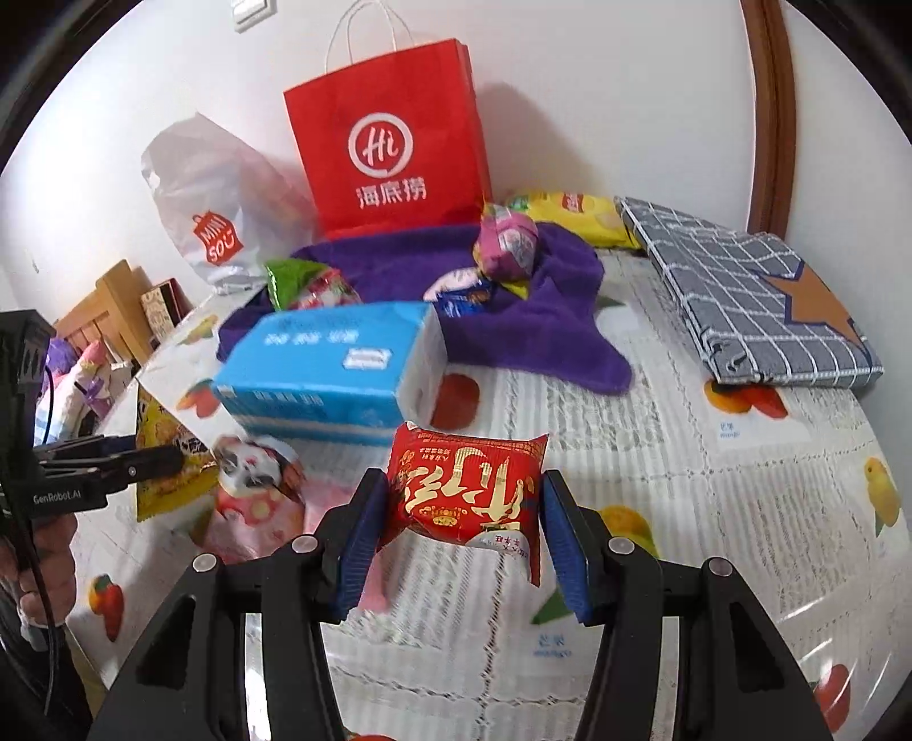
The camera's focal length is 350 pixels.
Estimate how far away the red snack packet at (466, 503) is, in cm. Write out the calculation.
True size: about 4.7 cm
Endpoints: (390, 496), (537, 510)
Apparent size = sqrt((537 - 390)^2 + (510 - 496)^2) = 148 px
Distance from the camera = focal length * true size / apparent size = 350 * 4.7 / 148 = 11.1 cm
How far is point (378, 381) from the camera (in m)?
0.180
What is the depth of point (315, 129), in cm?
31.8
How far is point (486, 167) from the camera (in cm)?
40.2
